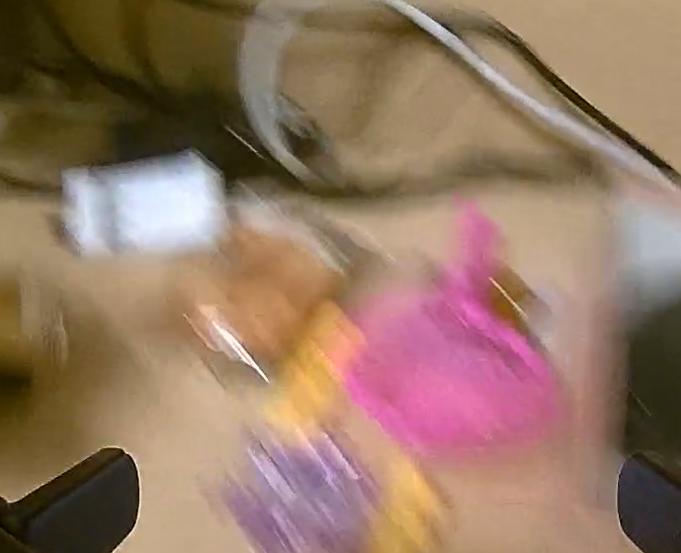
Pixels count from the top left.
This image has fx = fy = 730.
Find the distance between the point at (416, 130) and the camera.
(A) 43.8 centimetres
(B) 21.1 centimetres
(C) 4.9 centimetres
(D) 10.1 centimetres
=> (A)
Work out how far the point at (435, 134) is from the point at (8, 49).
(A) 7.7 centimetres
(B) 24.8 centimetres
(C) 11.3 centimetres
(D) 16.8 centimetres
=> (B)
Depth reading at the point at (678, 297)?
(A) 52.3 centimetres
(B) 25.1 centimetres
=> (B)
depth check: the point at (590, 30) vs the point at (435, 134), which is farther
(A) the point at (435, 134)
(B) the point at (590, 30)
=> (A)
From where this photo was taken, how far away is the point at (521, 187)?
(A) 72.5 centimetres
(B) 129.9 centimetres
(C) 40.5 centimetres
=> (C)
